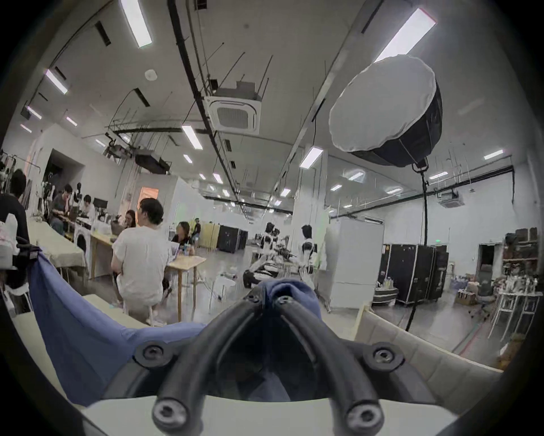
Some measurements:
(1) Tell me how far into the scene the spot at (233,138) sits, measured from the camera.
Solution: 638 cm
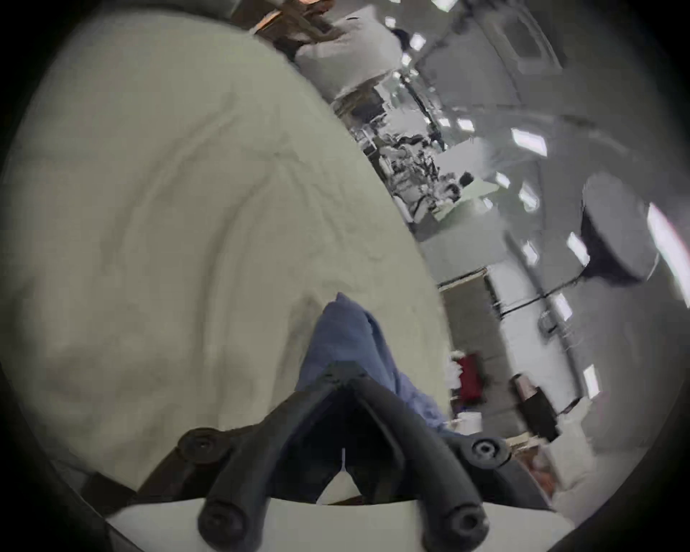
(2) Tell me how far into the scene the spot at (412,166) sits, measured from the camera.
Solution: 333 cm
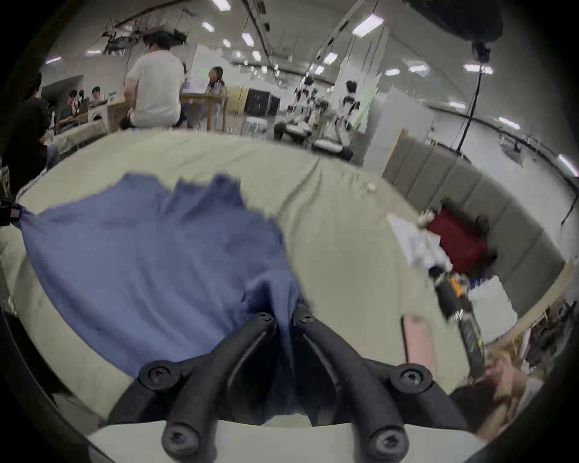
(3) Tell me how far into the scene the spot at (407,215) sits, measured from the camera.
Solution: 62 cm
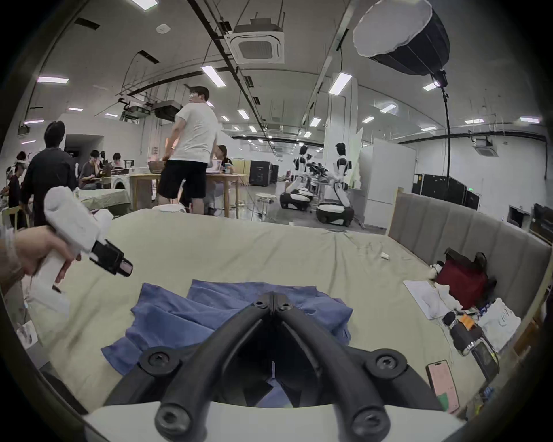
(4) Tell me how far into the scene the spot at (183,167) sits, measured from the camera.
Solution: 132 cm
